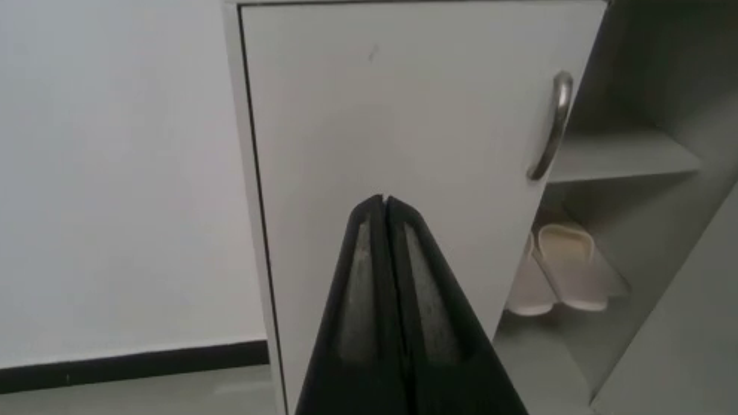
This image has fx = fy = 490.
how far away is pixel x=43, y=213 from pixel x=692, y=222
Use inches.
31.9 in

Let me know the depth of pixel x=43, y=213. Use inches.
24.9 in

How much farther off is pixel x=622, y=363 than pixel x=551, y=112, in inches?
12.3 in

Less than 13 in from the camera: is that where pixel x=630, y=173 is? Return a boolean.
false

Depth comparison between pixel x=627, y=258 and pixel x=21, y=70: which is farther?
pixel x=627, y=258

